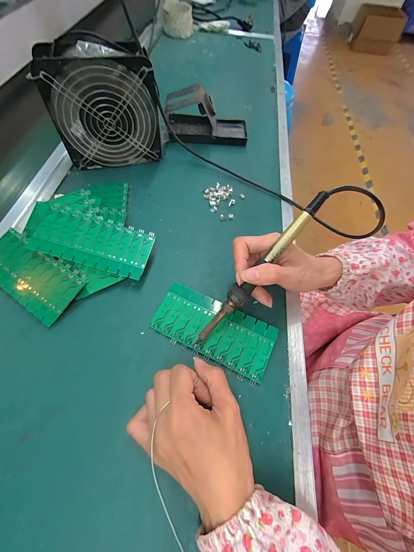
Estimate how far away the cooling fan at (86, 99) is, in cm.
36.2
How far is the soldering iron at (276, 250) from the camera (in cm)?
24.4
